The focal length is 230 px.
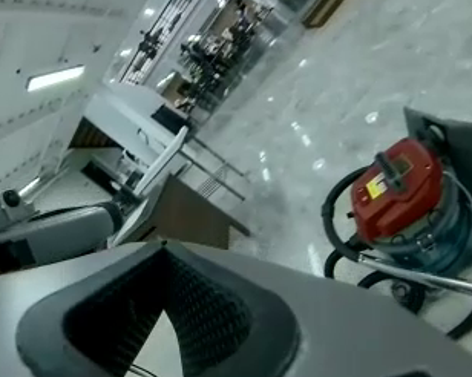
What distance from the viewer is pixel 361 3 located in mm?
2227

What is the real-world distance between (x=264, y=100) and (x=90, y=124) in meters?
3.759

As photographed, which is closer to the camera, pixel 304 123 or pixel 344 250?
pixel 344 250

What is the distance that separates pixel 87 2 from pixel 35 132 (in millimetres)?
2466

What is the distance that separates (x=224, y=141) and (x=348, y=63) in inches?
85.35

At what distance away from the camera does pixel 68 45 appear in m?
2.241

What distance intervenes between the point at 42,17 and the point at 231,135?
9.762ft

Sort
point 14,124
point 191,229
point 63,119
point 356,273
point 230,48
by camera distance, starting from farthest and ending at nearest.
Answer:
point 230,48 → point 63,119 → point 14,124 → point 191,229 → point 356,273

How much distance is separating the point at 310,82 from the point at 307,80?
0.353 feet

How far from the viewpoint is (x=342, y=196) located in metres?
1.300

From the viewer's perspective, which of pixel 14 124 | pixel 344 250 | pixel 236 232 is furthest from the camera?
pixel 14 124

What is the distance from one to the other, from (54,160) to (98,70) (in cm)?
221.1

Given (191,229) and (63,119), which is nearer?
(191,229)

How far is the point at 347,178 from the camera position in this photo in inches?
36.02

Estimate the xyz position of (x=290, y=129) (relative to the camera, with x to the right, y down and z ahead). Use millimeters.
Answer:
(528, -536, 2214)

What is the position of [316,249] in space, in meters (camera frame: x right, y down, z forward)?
(0.411, 0.311, 1.244)

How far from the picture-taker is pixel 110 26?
9.371ft

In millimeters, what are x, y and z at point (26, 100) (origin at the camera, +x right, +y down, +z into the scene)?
(-2954, -1146, 2260)

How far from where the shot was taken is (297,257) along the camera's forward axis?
1298 millimetres

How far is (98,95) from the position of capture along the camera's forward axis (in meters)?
3.908

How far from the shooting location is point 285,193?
173.2cm

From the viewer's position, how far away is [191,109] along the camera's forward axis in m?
5.053
